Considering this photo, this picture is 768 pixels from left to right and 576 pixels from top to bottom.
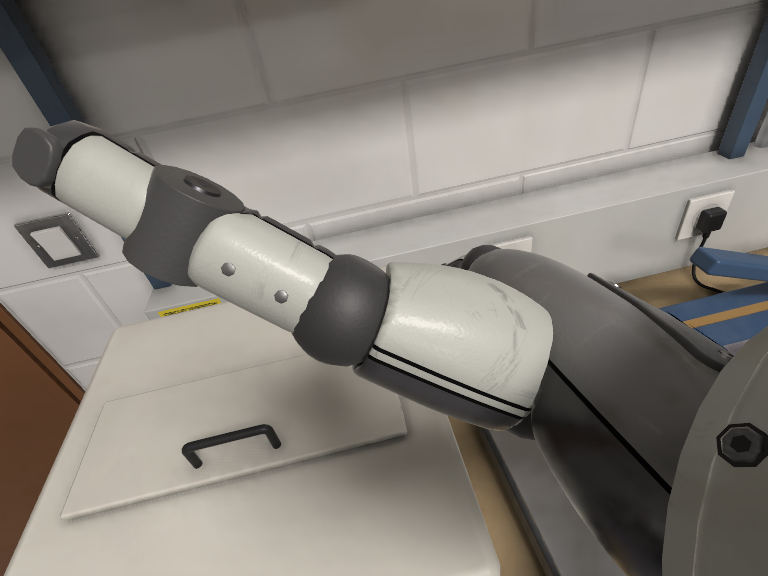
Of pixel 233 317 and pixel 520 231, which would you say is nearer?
pixel 233 317

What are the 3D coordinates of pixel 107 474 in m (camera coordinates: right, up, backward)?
(-0.245, -0.166, -0.381)

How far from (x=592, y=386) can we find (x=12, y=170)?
2.692ft

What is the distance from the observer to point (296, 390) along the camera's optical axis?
0.42 m

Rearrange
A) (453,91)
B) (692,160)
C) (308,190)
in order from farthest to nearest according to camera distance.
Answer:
(692,160), (308,190), (453,91)

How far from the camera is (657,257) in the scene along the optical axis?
82.6 cm

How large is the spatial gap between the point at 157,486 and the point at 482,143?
65.9cm

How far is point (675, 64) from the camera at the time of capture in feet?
2.32

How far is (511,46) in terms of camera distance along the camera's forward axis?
0.64 m

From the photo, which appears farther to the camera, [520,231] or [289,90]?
[520,231]

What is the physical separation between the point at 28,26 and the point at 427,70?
19.89 inches

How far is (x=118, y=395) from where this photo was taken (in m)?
0.46

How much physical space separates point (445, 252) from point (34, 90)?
0.60 meters

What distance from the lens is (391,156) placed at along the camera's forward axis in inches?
28.15

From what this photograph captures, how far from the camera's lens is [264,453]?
374mm

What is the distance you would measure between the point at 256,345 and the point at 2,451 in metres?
0.90

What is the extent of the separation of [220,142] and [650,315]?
688mm

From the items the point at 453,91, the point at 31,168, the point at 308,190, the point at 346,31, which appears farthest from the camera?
the point at 308,190

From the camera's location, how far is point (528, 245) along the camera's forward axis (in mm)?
737

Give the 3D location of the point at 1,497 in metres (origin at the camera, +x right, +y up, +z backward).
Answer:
(-0.940, -0.515, -1.055)

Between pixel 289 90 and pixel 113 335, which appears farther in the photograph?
pixel 289 90

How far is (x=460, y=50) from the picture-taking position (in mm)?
634

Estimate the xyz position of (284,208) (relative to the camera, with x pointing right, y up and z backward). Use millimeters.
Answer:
(-171, 136, -737)
